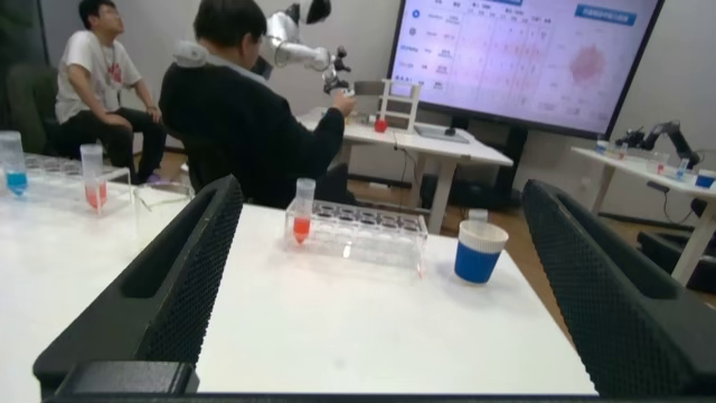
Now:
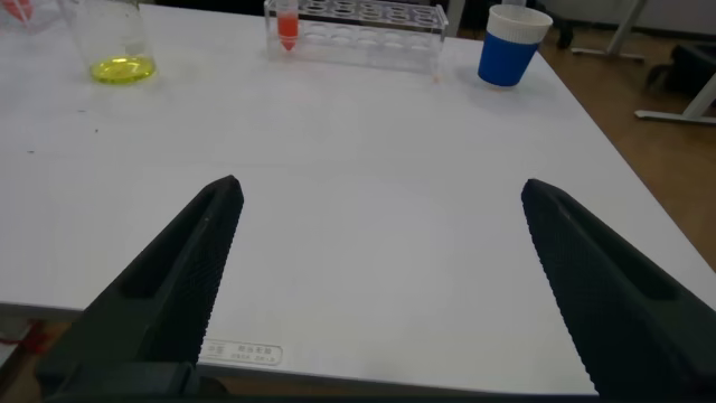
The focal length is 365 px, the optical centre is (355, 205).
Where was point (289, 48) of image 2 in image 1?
[300, 242]
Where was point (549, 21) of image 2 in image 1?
[506, 237]
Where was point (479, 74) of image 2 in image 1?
[455, 271]
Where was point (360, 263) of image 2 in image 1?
out of view
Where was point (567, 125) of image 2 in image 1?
[531, 322]
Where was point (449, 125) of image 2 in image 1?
[429, 319]
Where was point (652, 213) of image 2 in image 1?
out of view
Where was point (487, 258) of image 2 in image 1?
out of view
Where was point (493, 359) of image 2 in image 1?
out of view
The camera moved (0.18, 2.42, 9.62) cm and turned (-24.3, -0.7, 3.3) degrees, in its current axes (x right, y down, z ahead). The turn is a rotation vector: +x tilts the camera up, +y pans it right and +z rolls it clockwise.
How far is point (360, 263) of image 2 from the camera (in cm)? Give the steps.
In image 1: out of view, so can't triangulate
Depth by eye ~ 27.5 cm
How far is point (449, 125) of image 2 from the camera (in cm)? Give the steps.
In image 1: (429, 319)
Lens distortion: small
Corrected for the turn = (429, 319) rotated by (24.3, 0.7, -3.3) degrees = (433, 156)
Disparity in y = 156 - 125 = 31 px
Pixels from centre = 156 - 205 = -49 px
Depth = (focal length * move down - pixels from centre * move ahead) / disparity = (365 * 2.42 - (-49) * 9.62) / 31 = (883.3 - (-471.38)) / 31 = 1354.68 / 31 = 43.7 cm
